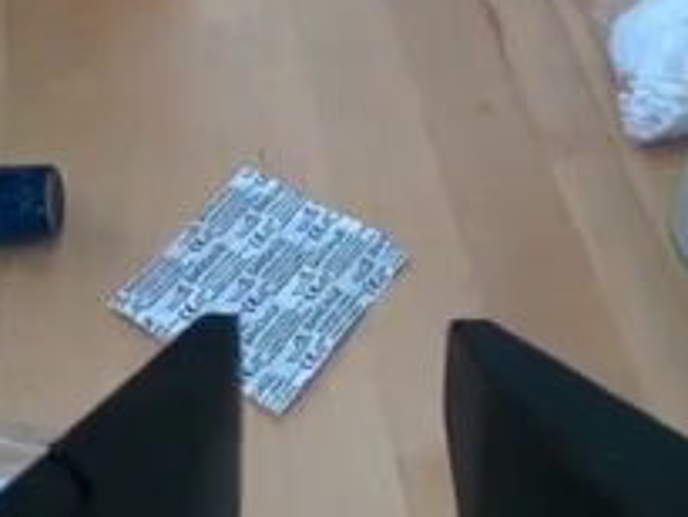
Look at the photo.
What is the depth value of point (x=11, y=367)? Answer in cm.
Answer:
39.7 cm
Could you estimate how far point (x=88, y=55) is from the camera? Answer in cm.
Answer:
50.4 cm
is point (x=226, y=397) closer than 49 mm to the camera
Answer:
no
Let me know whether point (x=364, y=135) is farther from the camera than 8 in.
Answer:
yes
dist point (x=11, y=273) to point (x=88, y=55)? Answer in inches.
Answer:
5.1 in
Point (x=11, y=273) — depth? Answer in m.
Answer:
0.423 m
